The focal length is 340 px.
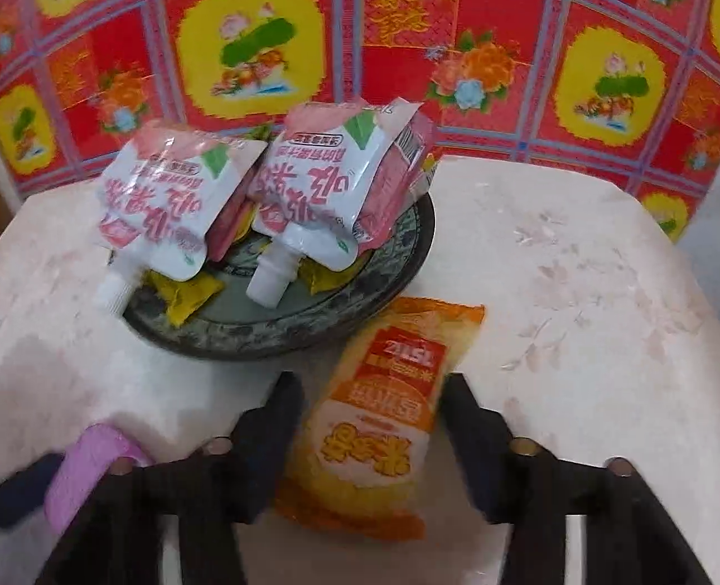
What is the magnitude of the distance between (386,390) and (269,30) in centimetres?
23.9

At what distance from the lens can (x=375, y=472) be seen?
0.285 feet

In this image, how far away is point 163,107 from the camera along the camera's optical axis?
0.222 meters

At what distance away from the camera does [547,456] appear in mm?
69

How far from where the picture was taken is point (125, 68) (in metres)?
0.187

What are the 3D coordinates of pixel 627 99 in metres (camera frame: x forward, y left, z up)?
(0.191, -0.227, 0.167)

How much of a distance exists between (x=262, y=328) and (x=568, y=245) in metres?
0.170

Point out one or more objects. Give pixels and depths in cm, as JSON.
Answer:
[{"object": "orange packet", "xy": [373, 420], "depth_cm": 9.6}]

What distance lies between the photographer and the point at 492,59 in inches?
7.61

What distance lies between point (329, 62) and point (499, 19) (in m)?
0.126

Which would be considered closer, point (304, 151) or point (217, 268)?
point (304, 151)

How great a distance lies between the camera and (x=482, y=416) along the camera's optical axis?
0.091 metres

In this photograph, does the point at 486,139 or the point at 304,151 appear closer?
the point at 304,151

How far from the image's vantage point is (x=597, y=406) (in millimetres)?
113

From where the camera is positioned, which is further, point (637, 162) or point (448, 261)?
point (637, 162)

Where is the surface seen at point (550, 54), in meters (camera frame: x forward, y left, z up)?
(0.180, -0.140, 0.178)

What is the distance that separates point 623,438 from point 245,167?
200 millimetres

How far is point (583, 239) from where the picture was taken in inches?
6.91
